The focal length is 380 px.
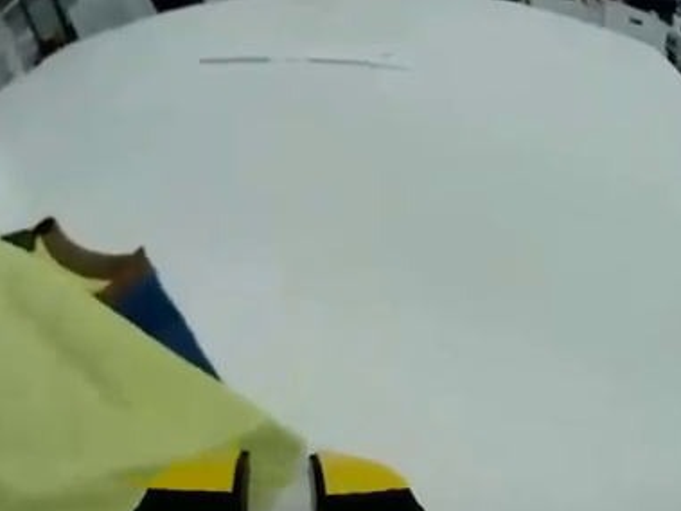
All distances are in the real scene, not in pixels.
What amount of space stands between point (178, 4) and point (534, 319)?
289.9cm

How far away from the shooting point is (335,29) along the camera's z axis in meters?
0.482

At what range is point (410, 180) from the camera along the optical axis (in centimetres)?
21.4

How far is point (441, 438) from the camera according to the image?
4.58 inches

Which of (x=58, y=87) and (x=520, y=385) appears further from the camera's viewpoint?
(x=58, y=87)

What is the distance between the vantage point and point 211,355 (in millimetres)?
146

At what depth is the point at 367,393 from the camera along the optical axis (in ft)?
0.428

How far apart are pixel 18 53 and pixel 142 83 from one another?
18.212ft

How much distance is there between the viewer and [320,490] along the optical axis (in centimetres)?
8.2

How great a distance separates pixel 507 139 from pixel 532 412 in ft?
0.620

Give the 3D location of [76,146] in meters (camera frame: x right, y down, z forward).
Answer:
(-0.278, -0.126, 0.328)

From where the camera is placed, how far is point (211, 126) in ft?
0.962

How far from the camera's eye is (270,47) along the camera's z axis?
0.447 metres

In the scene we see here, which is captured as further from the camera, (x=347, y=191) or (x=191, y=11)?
(x=191, y=11)

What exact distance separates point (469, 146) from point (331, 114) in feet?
0.356

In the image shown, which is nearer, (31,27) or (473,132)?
(473,132)

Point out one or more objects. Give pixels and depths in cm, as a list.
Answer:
- yellow garment (35, 412): 11.9 cm

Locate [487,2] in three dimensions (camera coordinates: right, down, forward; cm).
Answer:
(33.6, -53.8, 64.1)
